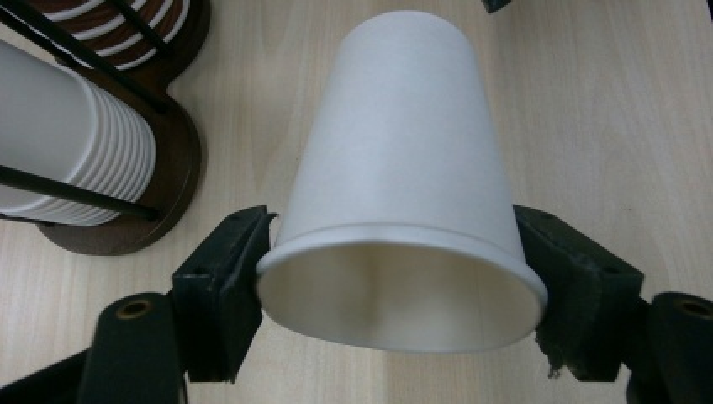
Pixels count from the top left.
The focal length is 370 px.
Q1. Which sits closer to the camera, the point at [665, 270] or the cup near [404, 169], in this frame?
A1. cup near [404, 169]

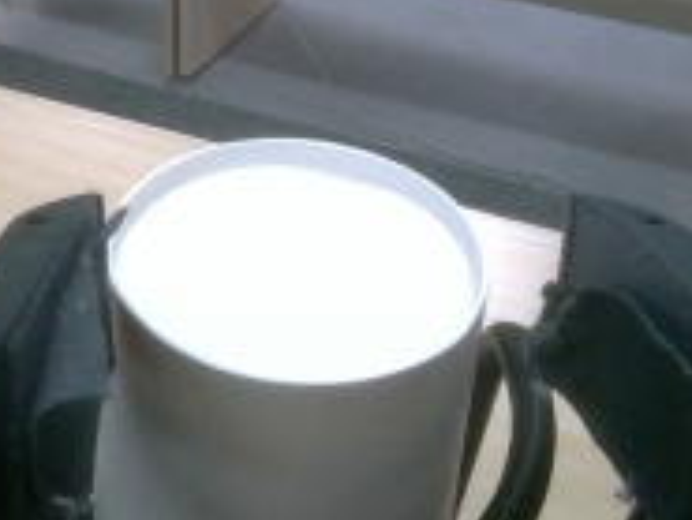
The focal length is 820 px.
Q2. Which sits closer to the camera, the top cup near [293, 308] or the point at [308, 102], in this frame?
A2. top cup near [293, 308]

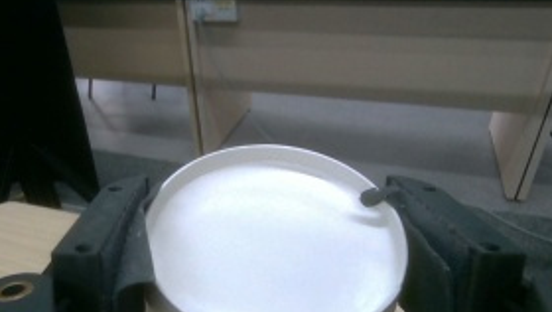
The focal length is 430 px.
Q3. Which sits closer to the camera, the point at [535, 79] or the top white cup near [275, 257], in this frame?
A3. top white cup near [275, 257]

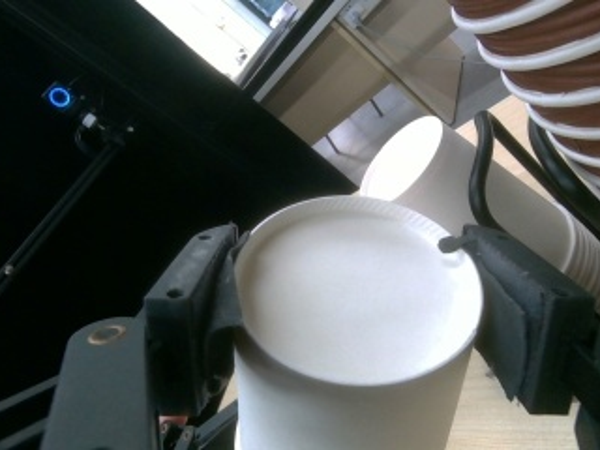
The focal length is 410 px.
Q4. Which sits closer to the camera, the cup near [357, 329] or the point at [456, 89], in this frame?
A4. cup near [357, 329]

